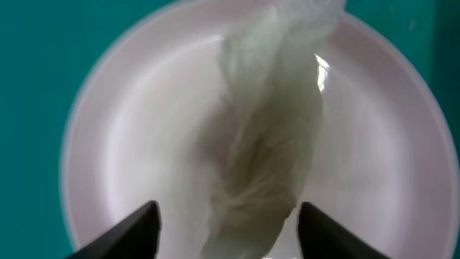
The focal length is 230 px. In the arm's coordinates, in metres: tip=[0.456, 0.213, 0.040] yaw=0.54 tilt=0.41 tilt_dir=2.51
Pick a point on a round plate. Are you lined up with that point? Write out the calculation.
Round plate: pixel (151, 126)
Spot straight below the gripper: (238, 187)
Offset right in the image ≈ -0.053 m
Offset up in the image ≈ 0.033 m
Image right, in the arm's axes = (cos(yaw), sin(yaw)) = (cos(0.54), sin(0.54)) = (0.858, 0.514)
Image up, in the arm's axes = (-sin(yaw), cos(yaw)) = (-0.514, 0.858)
Move = offset right * image right + offset up * image up = -0.053 * (0.858, 0.514) + 0.033 * (-0.514, 0.858) = (-0.062, 0.001) m
New position = tip + move = (0.456, 0.213) + (-0.062, 0.001) = (0.394, 0.214) m
Length of the move = sqrt((-0.062)^2 + 0.001^2) = 0.062 m
Lined up (within 0.02 m)? 0.062 >= 0.02, so no
